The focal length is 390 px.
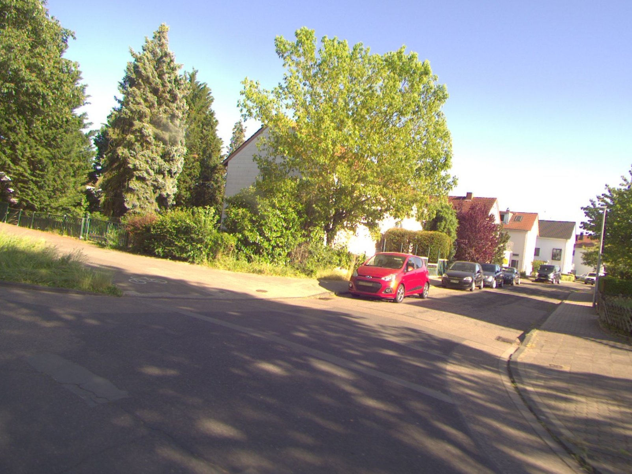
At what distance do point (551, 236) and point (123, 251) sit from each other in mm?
68435

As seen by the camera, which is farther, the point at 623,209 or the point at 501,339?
the point at 623,209

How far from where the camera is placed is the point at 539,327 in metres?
10.0

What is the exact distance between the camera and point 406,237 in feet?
87.7

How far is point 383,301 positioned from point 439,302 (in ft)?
8.26

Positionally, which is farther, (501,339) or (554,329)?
(554,329)

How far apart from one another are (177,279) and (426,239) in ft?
61.7

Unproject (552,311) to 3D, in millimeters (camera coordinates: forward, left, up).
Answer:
(15339, -9716, -2957)

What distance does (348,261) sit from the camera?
1677 cm

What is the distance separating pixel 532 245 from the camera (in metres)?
56.8

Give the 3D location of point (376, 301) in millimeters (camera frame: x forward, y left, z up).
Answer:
(11855, -1873, -1924)

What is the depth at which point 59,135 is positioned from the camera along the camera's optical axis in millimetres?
24375

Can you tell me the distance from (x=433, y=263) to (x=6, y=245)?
21678 mm

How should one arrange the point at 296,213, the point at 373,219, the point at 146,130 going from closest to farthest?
the point at 373,219 < the point at 296,213 < the point at 146,130

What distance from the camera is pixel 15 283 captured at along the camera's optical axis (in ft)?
25.9

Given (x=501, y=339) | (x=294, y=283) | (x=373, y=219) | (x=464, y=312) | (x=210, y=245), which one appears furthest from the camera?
(x=373, y=219)

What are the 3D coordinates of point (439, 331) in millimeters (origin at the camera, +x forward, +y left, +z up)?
(8015, -2597, -1931)

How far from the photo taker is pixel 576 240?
76.2 m

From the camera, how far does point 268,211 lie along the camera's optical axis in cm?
1464

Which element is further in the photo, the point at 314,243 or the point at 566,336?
the point at 314,243

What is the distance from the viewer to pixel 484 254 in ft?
105

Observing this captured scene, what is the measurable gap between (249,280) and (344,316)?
4.81 meters

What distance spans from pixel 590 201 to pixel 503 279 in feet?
23.7
